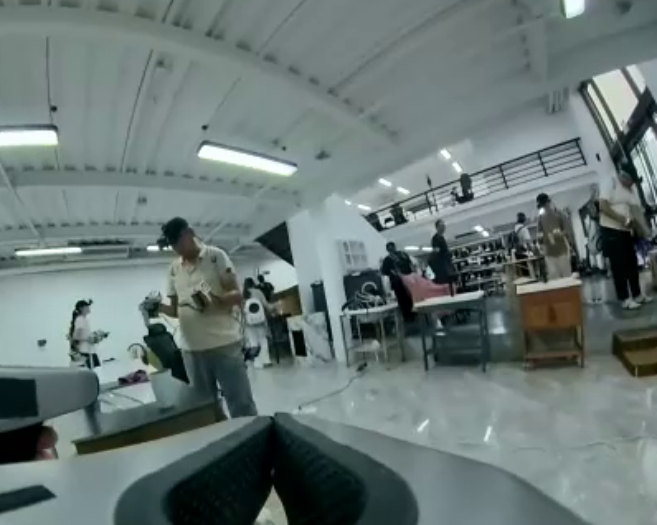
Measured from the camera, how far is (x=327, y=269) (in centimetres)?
394.0

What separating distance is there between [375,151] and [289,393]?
3.380 metres

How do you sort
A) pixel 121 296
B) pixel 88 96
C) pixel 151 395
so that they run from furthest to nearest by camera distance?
pixel 121 296
pixel 88 96
pixel 151 395

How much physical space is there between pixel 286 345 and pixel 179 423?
3939 mm

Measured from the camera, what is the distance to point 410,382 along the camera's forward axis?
96.82 inches

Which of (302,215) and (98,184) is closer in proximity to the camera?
(98,184)

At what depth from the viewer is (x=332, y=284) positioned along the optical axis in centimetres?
390.4

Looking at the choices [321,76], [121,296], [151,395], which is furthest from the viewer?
[121,296]

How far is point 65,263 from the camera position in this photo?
321.5cm

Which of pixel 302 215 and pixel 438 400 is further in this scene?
pixel 302 215

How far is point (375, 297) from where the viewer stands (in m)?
3.257

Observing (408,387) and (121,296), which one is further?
(121,296)

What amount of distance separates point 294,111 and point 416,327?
3.447 metres

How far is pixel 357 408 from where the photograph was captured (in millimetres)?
2037

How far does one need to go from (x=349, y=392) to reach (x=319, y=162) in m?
3.022

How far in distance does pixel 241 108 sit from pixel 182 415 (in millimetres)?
2501

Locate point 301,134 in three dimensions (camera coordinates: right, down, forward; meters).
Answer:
(-0.275, -1.501, 2.800)

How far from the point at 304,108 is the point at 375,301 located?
2.374 m

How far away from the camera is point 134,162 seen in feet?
7.339

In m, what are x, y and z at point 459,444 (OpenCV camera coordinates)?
(0.876, 1.096, 1.292)

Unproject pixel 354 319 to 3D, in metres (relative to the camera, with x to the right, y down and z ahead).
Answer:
(0.404, 0.860, 3.792)

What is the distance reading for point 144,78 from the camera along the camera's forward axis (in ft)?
4.507

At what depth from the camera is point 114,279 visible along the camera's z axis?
12.962 feet
